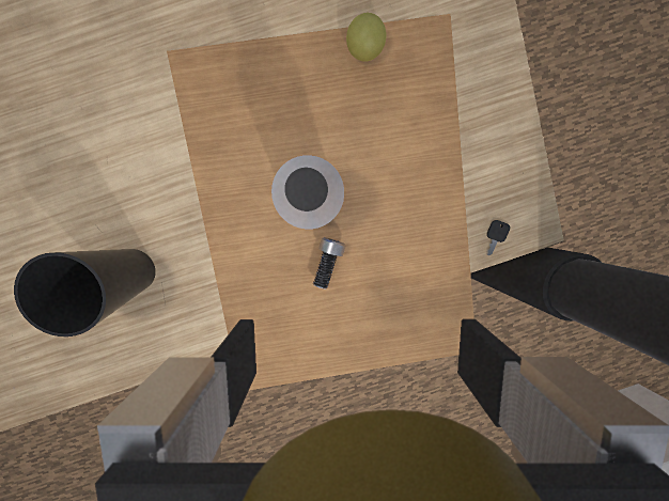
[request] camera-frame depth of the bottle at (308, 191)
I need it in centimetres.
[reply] 20.7
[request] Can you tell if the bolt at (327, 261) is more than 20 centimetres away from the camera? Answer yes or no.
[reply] Yes
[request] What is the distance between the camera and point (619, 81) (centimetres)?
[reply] 120.0
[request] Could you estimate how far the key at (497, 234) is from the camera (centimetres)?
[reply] 38.4
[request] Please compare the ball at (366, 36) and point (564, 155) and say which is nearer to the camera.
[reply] ball at (366, 36)
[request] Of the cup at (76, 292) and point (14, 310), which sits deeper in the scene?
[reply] point (14, 310)
